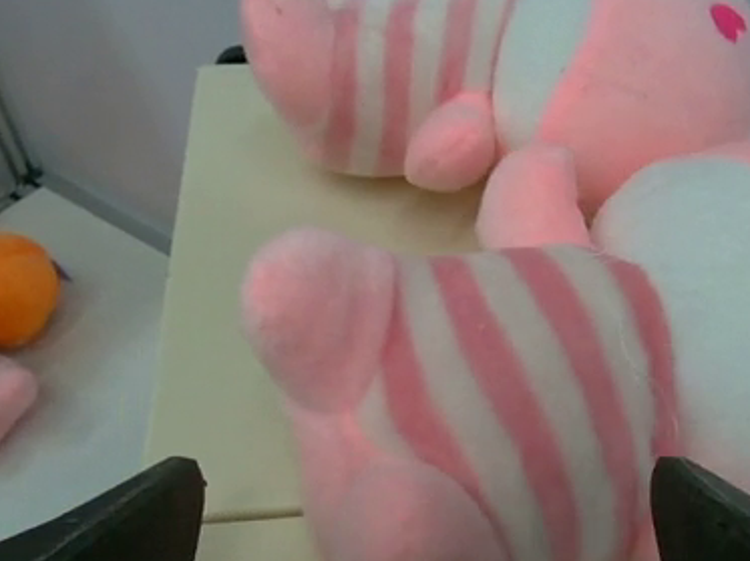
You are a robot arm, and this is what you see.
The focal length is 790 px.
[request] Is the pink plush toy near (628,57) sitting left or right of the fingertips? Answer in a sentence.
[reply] I'm going with right.
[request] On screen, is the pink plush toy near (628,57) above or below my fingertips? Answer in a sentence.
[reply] In the picture, the pink plush toy near (628,57) is above the fingertips.
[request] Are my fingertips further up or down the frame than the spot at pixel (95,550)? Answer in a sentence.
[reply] In the frame, the fingertips appear further up.
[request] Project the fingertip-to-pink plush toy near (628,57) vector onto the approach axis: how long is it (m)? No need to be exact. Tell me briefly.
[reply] Around 0.13 m to go.
